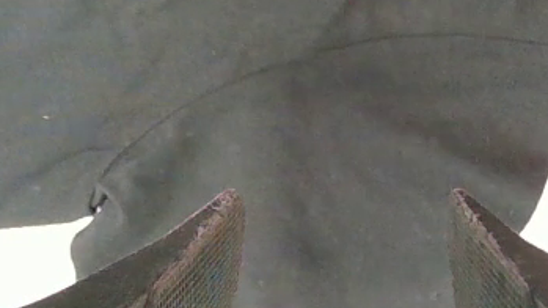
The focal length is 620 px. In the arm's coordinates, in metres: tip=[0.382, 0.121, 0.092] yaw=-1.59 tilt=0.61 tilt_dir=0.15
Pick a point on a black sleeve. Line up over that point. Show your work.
Black sleeve: pixel (349, 165)
Where the gripper would land: (371, 119)
Error right in the picture: about -0.009 m
Error up in the picture: about -0.017 m
Picture right, in the arm's axes = (cos(yaw), sin(yaw)) = (cos(-1.59), sin(-1.59)) = (-0.019, -1.000)
Picture up, in the arm's axes = (-sin(yaw), cos(yaw)) = (1.000, -0.019)
Move = error right * picture right + error up * picture up = -0.009 * (-0.019, -1.000) + (-0.017) * (1.000, -0.019) = (-0.017, 0.009) m
Goal = tip + move = (0.382, 0.121) + (-0.017, 0.009) = (0.365, 0.130) m
Length of the move = sqrt((-0.017)^2 + 0.009^2) = 0.019 m
Lined up already (within 0.02 m)? 0.019 < 0.02, so yes
